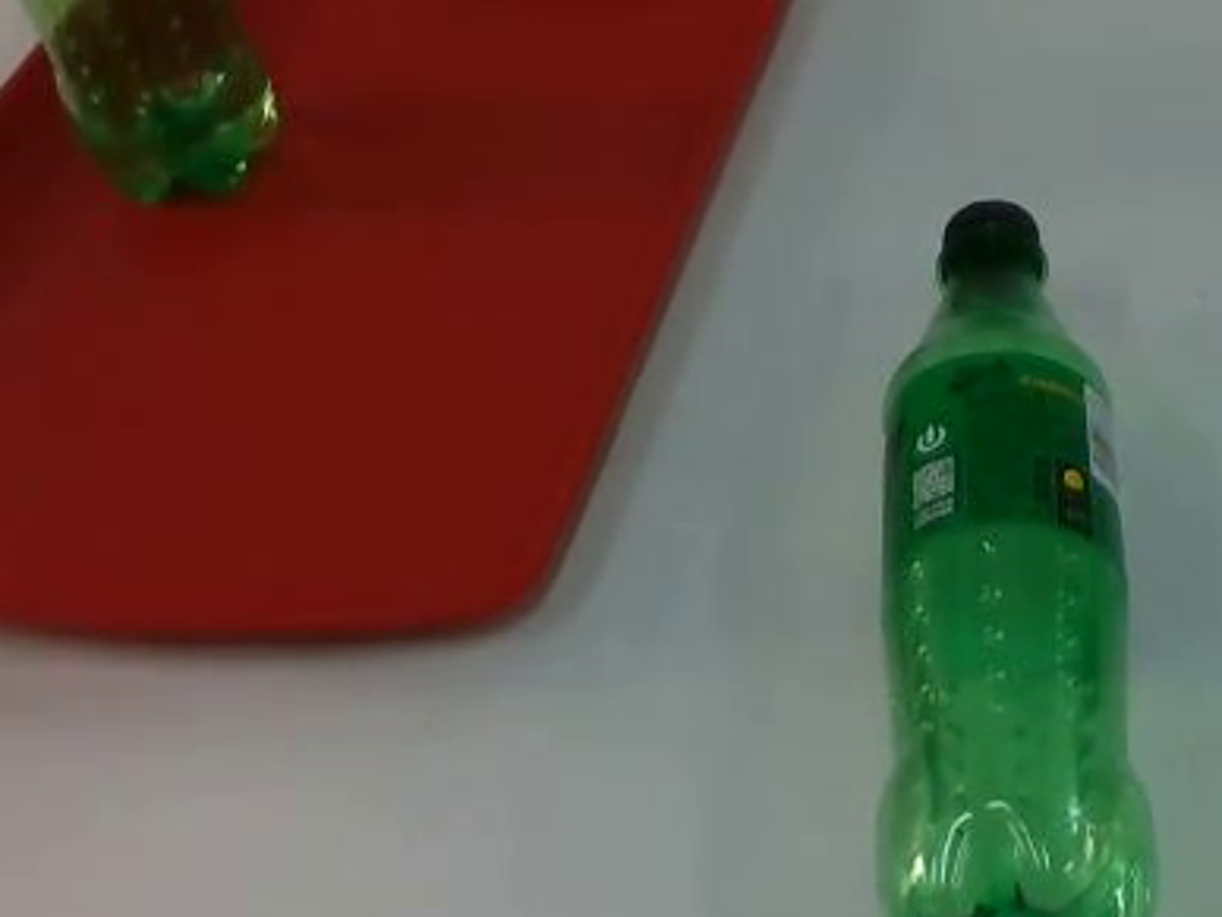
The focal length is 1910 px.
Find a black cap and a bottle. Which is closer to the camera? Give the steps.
Black cap: pixel (996, 234), depth ≈ 54.7 cm
Bottle: pixel (1015, 824), depth ≈ 41.8 cm
Depths: 41.8 < 54.7
Closer: bottle
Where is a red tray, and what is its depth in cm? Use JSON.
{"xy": [316, 404], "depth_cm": 57.6}
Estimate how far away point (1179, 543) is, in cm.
52.1
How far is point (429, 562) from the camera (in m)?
0.531
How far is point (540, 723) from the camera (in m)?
0.496
